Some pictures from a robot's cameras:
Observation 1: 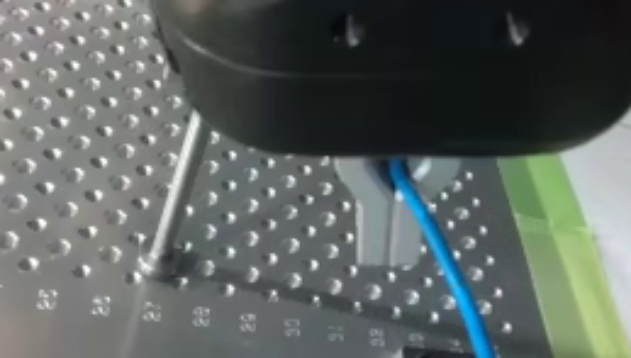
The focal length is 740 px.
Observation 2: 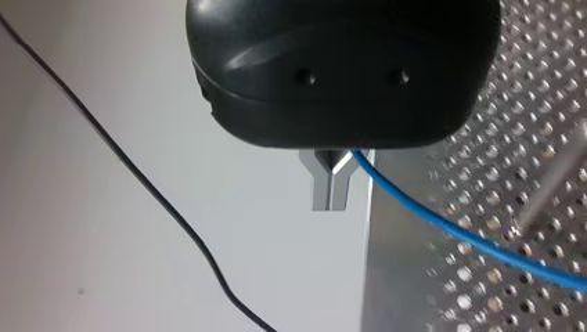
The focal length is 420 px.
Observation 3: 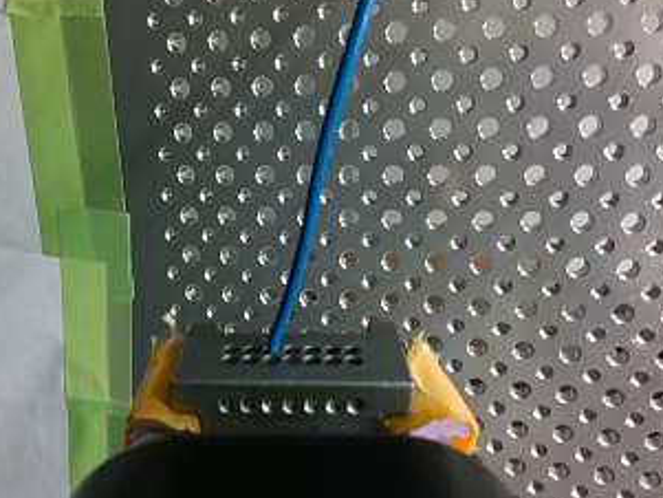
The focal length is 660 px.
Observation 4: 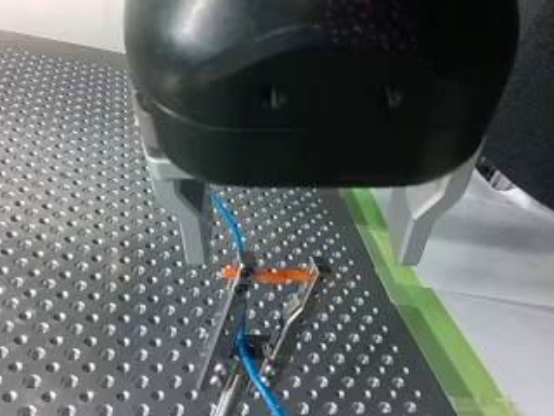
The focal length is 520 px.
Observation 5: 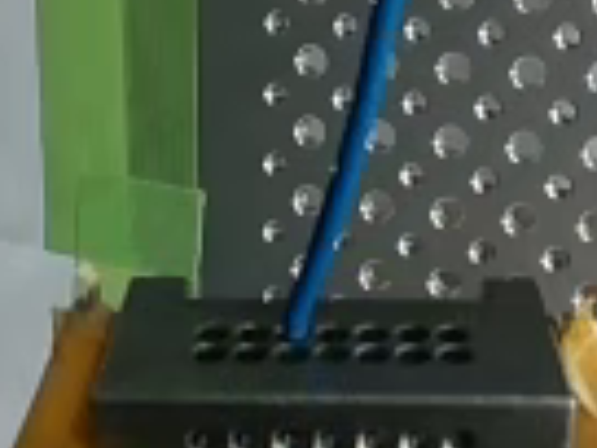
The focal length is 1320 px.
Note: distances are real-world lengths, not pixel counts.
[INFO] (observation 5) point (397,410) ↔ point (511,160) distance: 0.25m
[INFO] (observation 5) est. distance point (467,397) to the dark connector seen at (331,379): 0.01m
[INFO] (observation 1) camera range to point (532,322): 0.37m
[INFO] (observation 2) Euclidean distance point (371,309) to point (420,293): 0.04m
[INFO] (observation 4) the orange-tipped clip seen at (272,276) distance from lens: 0.17m
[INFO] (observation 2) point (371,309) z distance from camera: 0.32m
